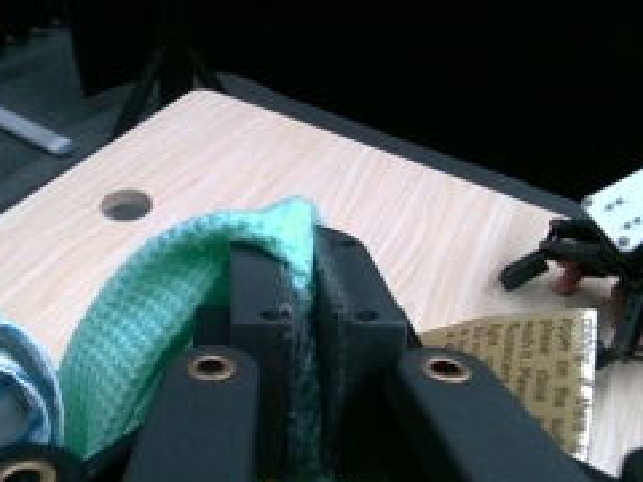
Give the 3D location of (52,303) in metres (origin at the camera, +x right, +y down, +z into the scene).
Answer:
(-0.214, 0.050, 0.439)

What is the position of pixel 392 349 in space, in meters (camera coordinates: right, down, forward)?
(0.009, 0.014, 0.079)

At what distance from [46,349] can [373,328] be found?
1.301ft

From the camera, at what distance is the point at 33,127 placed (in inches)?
66.26

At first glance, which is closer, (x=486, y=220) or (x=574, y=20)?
(x=486, y=220)

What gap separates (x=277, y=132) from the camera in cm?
68.4

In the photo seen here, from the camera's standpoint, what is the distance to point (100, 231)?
51.1 cm

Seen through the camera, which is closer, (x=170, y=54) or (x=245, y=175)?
(x=245, y=175)

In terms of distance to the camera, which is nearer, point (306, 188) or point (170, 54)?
point (306, 188)

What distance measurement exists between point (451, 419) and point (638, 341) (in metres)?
0.45

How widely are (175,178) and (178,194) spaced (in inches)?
1.09

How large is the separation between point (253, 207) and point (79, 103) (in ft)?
5.20

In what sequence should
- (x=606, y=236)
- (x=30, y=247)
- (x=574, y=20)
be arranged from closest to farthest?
(x=606, y=236) → (x=30, y=247) → (x=574, y=20)

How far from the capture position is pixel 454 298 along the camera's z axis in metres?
0.52

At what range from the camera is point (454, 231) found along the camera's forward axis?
1.949ft

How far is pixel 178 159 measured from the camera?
61.3 cm

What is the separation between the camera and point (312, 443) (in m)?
0.09

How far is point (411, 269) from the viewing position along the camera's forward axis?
544mm

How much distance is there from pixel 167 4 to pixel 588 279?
1.35 m

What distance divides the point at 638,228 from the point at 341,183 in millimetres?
284

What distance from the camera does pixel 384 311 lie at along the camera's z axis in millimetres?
82

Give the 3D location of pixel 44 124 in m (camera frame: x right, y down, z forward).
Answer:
(-0.895, -0.378, 1.775)

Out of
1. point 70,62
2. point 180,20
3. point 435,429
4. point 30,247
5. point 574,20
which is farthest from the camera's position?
point 70,62
